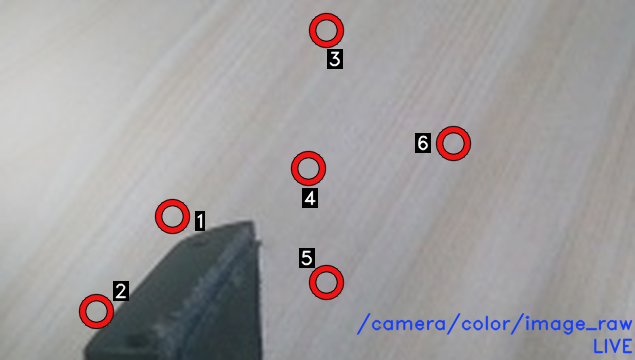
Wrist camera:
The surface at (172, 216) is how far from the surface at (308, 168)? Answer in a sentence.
The distance of the surface at (308, 168) from the surface at (172, 216) is about 3.6 centimetres.
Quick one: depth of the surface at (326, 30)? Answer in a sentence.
The distance from the camera to the surface at (326, 30) is 21.2 centimetres.
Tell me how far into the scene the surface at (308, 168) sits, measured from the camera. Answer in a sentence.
Relative to the camera, the surface at (308, 168) sits at a depth of 18.1 centimetres.
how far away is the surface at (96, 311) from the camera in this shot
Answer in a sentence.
The surface at (96, 311) has a depth from the camera of 16.3 centimetres.
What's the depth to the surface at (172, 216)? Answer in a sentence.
The surface at (172, 216) is at a depth of 17.6 centimetres.
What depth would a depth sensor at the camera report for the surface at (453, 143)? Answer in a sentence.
The picture puts the surface at (453, 143) at a depth of 18.2 centimetres.
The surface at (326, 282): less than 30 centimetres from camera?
yes
